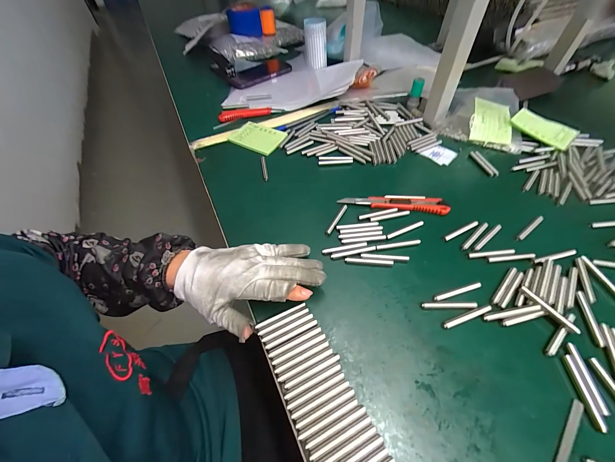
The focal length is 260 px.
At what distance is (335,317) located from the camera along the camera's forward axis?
0.945ft

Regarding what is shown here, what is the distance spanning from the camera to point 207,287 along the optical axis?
27.5 cm

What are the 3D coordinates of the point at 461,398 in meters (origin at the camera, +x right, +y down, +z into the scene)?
(0.140, 0.152, 0.241)

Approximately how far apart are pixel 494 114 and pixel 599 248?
0.279 m

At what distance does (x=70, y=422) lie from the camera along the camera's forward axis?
0.154 metres

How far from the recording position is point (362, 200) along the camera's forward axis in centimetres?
39.3

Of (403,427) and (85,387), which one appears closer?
(85,387)

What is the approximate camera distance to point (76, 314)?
9.10 inches

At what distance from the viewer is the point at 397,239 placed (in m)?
0.350

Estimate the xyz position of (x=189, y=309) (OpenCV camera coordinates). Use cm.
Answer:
(-27.1, 18.1, 60.8)

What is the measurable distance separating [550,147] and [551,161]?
1.31 inches

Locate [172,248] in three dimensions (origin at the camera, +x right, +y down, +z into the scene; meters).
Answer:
(-0.160, 0.021, 0.314)

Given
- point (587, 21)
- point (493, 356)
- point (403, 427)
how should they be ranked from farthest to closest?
point (587, 21), point (493, 356), point (403, 427)

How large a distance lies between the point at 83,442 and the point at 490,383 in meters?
0.317

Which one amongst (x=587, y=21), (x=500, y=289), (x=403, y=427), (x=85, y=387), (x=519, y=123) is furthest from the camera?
(x=587, y=21)

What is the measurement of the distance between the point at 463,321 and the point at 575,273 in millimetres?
158

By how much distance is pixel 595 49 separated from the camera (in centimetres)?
76.8

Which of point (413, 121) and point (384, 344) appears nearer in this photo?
point (384, 344)

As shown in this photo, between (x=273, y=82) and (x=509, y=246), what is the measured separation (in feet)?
2.153

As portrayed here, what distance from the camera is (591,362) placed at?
9.94 inches

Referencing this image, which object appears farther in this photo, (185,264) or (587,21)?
(587,21)

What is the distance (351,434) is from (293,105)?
59.6 centimetres

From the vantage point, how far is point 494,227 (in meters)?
0.354
